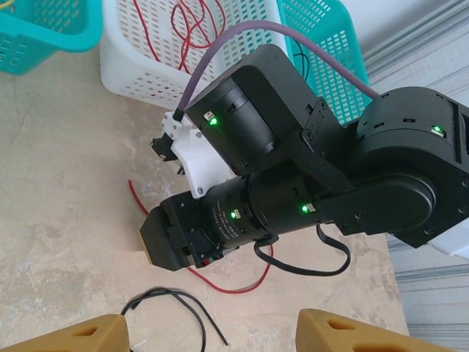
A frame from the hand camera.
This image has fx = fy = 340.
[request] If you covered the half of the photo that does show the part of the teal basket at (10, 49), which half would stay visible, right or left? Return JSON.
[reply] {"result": "right"}
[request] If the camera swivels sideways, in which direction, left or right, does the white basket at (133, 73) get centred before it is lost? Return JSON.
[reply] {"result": "left"}
